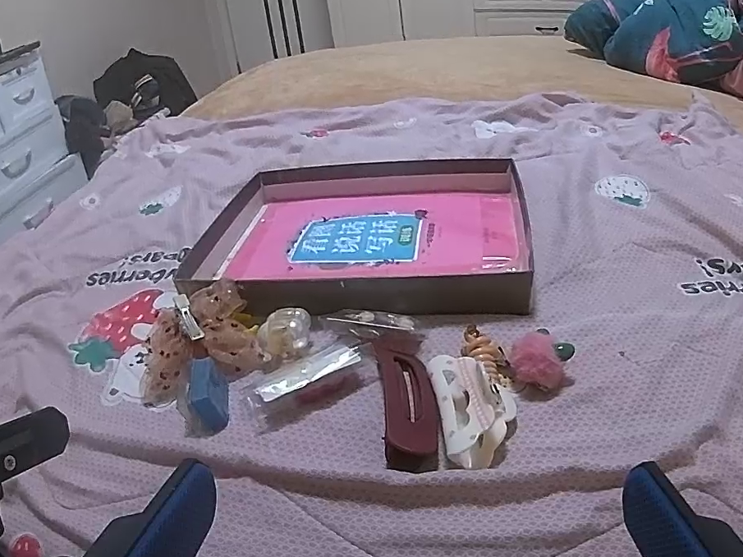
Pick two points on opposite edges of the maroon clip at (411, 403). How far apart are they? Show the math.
Real size ≈ 3.2 cm
Endpoints: (383, 407), (436, 401)
Size in pixels = √((436 − 383)² + (407 − 401)²) = 53 px
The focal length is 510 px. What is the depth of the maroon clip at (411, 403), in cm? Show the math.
Depth = focal length × real size / size in pixels = 510 × 3.2 / 53 = 30.8 cm
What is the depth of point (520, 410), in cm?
30.6
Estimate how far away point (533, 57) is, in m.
1.250
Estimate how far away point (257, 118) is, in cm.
83.3
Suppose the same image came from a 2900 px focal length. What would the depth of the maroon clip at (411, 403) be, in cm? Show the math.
Depth = focal length × real size / size in pixels = 2900 × 3.2 / 53 = 175.1 cm
